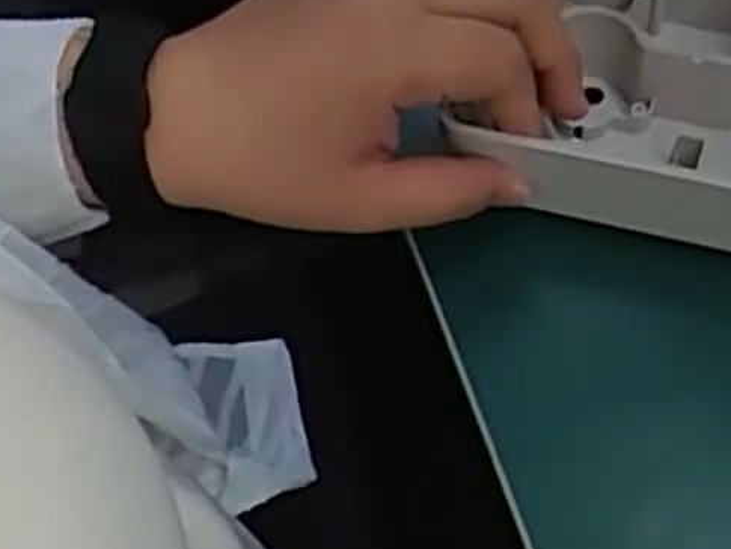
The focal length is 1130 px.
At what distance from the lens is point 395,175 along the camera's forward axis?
363 millimetres

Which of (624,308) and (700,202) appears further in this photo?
(624,308)

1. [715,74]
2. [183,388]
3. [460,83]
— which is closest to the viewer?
[460,83]

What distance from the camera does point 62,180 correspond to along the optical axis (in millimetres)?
361

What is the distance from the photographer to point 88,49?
0.368 m

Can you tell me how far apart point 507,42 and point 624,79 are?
84 mm

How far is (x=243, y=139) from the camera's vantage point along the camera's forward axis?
1.155 ft

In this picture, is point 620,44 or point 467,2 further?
point 620,44

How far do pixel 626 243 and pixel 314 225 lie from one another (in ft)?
0.370

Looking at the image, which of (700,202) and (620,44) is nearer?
(700,202)

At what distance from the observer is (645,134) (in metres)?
0.411

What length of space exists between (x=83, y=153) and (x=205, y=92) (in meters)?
0.045

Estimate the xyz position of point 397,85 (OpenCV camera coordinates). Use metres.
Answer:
(0.010, -0.057, 0.341)

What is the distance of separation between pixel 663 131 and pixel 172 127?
0.581 feet

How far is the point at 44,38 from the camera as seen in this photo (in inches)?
14.96

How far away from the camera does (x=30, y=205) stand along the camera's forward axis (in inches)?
14.52

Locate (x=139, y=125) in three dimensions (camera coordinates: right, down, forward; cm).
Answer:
(-7.0, -4.6, 36.0)

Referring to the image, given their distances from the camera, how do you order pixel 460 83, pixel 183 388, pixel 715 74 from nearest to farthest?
pixel 460 83 < pixel 715 74 < pixel 183 388

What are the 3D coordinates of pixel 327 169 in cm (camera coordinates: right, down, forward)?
(-1.1, -3.2, 35.2)

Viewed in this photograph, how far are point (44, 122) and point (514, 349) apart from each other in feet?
0.603

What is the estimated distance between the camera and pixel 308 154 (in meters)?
0.349

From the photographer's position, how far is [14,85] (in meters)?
0.364

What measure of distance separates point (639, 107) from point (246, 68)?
0.144m
